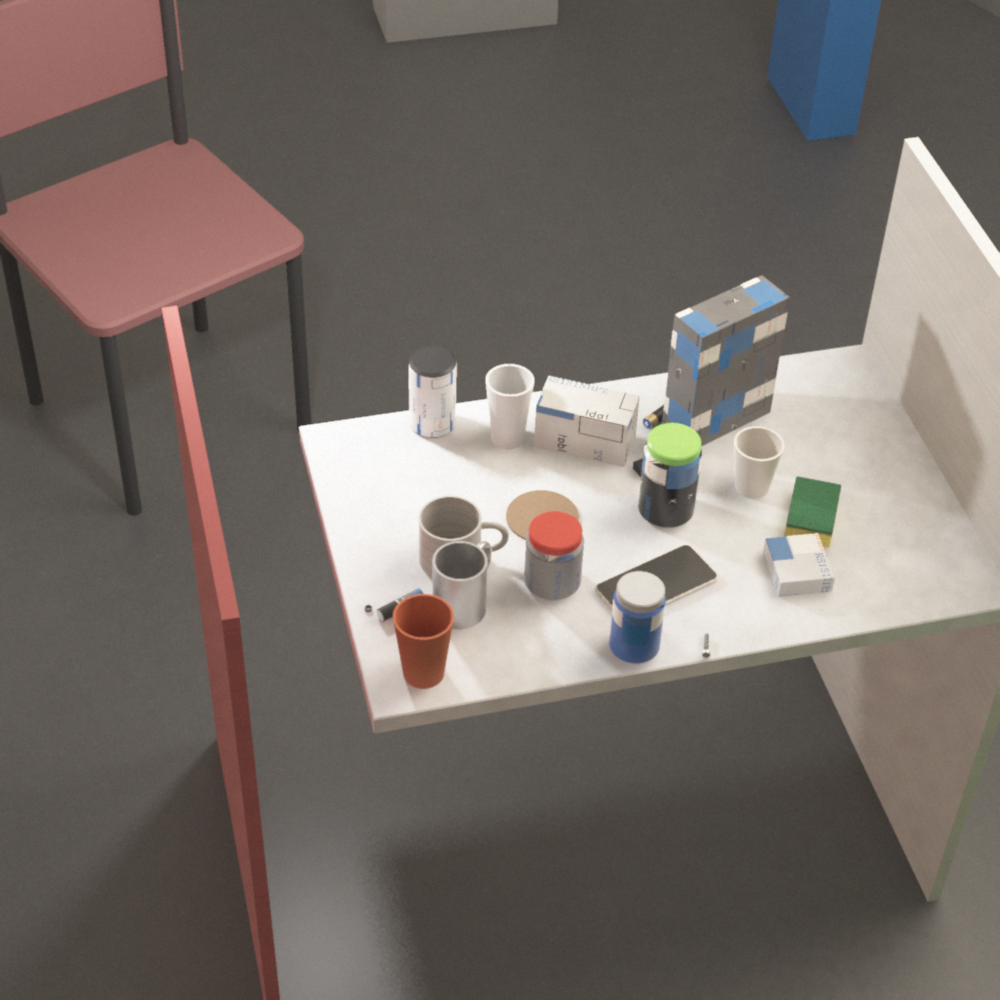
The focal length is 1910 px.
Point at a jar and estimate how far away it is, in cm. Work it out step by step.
Position in the image: (637, 617)
Edges: (633, 662), (642, 572)
Span in the image = √((642 - 633)² + (662 - 572)²) = 90 px
True span ≈ 12.0 cm
Depth = focal length · true span / span in the image = 1910 · 12.0 / 90 = 254.7 cm
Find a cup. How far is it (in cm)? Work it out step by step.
Position in the image: (756, 460)
Edges: (759, 427), (759, 497)
Span in the image = 497 - 427 = 70 px
True span ≈ 9.7 cm
Depth = focal length · true span / span in the image = 1910 · 9.7 / 70 = 264.7 cm
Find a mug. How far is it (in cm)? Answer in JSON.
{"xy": [451, 527], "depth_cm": 257.1}
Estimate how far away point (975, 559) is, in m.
2.581
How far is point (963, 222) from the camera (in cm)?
251.7
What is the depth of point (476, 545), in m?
2.448
